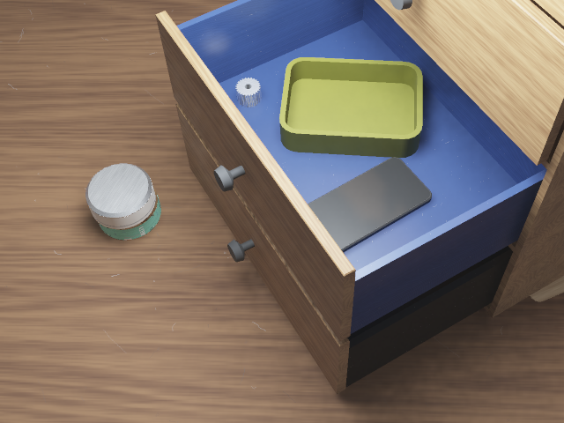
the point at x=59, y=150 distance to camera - 110.5 centimetres.
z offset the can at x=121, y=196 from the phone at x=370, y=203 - 13.4 centimetres.
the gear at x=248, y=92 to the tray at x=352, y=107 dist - 12.4 centimetres.
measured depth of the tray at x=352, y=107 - 92.0 centimetres.
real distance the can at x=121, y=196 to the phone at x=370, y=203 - 32.8 centimetres.
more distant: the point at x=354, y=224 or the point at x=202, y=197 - The point at x=202, y=197.
